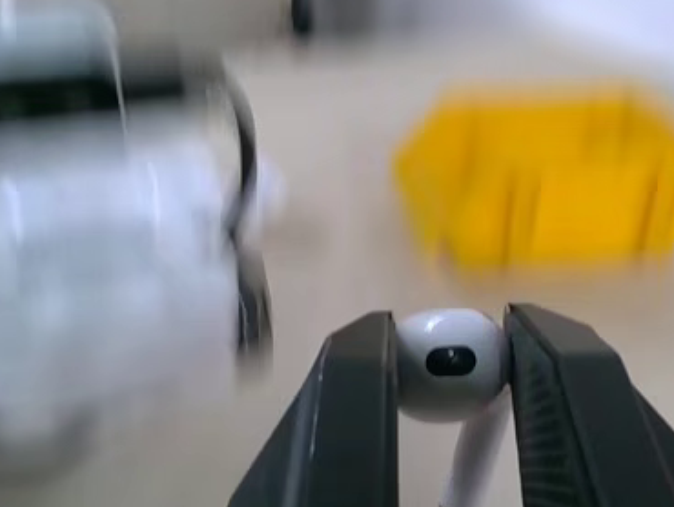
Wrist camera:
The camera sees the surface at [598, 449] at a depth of 6.2 cm.
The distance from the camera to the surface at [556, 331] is 8.4 cm.
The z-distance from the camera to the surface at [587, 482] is 6.0 cm.
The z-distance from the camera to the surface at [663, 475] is 6.1 cm.
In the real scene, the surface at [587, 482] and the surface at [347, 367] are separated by 2.7 cm, point to point.
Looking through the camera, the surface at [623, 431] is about 6.4 cm away.
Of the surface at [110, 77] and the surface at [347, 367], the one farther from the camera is the surface at [110, 77].
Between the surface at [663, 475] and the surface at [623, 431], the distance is 0.5 cm.
